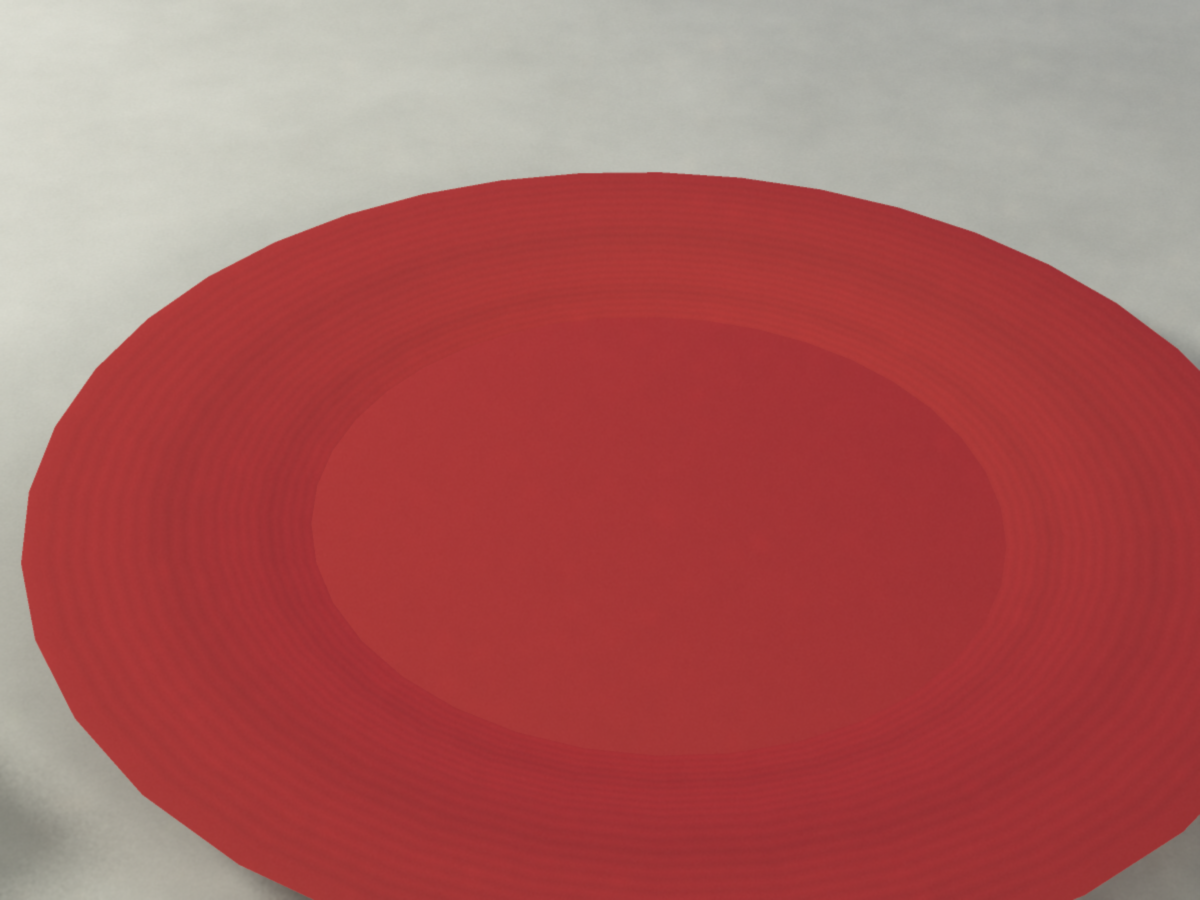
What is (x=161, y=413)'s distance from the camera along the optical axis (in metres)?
0.314

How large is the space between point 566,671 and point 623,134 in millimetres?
231

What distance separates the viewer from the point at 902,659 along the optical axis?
0.894 ft

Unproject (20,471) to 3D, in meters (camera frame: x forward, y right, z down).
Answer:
(0.320, -0.122, 0.005)

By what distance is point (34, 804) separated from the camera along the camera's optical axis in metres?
0.248

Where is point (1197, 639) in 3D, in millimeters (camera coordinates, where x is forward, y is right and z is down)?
(263, 104, 33)

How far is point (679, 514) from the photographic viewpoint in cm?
30.5

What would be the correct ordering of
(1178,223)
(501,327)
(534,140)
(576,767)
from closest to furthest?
(576,767)
(501,327)
(1178,223)
(534,140)

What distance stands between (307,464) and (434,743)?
0.281 feet

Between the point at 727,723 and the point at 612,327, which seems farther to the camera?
the point at 612,327

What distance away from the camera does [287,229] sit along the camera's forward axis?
406 millimetres

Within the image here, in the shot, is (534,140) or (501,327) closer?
(501,327)

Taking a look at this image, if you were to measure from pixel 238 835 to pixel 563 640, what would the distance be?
7.3cm

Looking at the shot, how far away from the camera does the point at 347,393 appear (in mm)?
334

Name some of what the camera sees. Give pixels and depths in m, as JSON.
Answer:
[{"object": "plate", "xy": [637, 554], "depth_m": 0.295}]

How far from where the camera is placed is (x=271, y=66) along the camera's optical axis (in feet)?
1.622

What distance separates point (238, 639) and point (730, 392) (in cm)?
12.8

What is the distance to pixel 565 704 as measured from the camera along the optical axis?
262 mm
